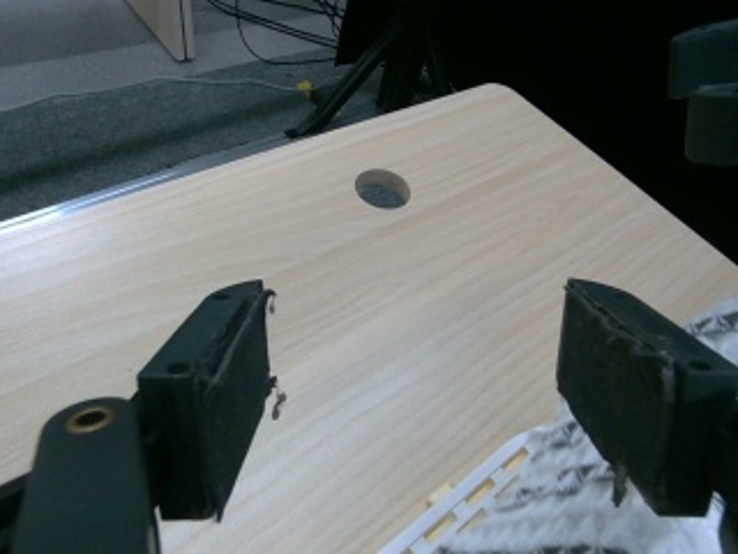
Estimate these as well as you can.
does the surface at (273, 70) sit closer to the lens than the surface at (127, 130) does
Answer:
no
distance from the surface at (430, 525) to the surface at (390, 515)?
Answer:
2.3 cm
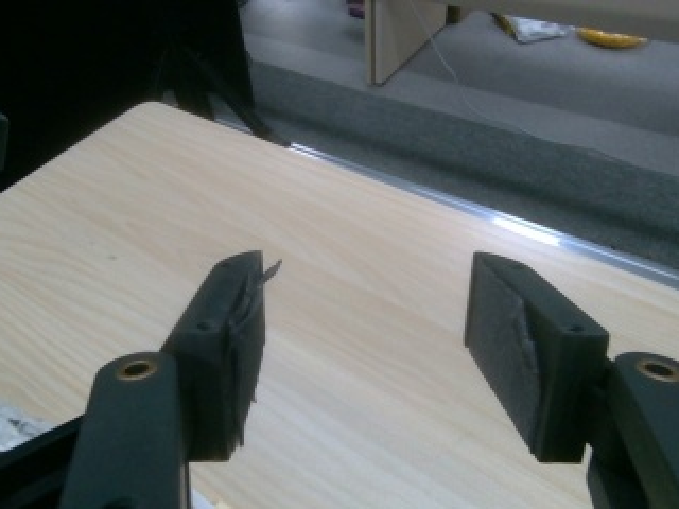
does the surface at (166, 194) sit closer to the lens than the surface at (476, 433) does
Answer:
no
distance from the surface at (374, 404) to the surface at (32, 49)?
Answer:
114.3 cm
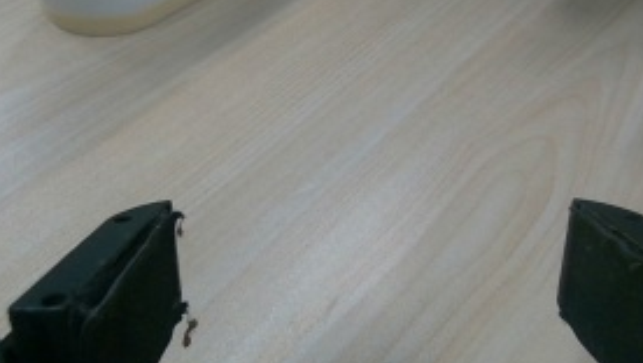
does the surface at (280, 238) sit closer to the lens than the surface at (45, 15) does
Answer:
yes
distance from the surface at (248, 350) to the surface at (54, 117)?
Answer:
12.1 cm
